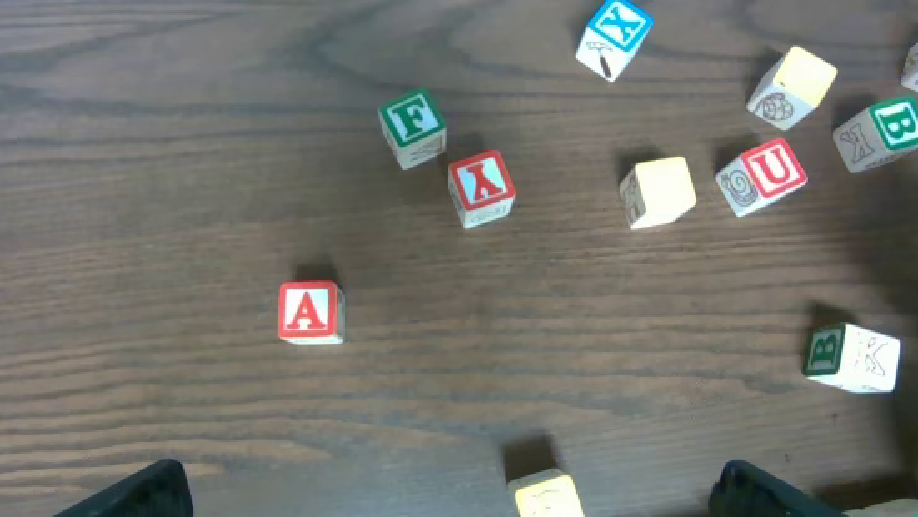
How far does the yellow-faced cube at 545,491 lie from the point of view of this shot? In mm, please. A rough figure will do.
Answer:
About 272 millimeters
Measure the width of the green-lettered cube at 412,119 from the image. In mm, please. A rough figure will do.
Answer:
About 34 millimeters
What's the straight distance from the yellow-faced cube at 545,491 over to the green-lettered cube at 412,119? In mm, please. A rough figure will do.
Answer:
About 216 millimeters
